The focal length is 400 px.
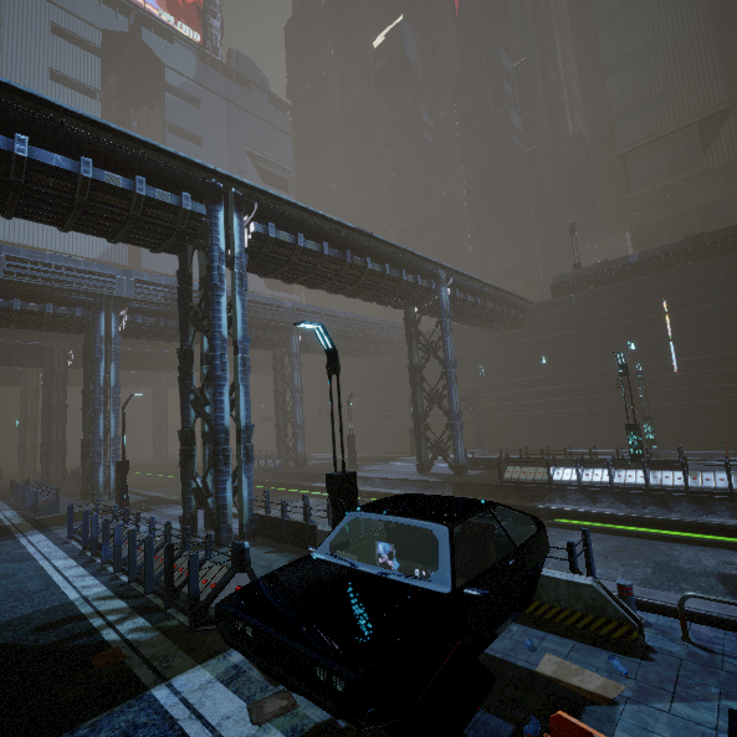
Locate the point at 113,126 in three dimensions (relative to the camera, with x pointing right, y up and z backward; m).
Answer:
(-7.00, 6.66, -10.98)

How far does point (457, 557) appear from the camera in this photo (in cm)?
516

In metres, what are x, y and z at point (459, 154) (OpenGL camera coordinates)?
(11.83, 27.91, -51.69)

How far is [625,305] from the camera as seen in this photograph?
2815 cm

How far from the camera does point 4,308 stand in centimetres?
2100

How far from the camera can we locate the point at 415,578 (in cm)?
410

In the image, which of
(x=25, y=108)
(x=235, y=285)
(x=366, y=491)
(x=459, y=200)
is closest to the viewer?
(x=25, y=108)

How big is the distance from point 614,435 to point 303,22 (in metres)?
91.4

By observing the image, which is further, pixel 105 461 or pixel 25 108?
pixel 105 461

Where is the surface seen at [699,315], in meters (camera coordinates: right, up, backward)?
(21.25, 3.45, -25.33)

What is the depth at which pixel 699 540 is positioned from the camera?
12.3m

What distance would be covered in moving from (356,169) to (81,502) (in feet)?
215

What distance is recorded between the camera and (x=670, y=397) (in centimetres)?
2618

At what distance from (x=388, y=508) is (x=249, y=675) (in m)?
3.42

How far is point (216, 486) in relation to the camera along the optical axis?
1241 centimetres

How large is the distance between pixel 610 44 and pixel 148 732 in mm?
62489

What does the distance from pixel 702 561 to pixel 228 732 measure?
12.8 metres

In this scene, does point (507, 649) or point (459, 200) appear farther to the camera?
point (459, 200)

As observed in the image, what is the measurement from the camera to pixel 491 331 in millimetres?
35158

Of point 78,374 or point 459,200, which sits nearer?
point 78,374

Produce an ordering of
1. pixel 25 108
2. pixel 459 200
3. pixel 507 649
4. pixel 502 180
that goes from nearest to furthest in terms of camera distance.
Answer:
1. pixel 507 649
2. pixel 25 108
3. pixel 502 180
4. pixel 459 200

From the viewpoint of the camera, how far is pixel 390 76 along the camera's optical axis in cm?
5844

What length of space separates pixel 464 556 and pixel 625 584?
3516 mm
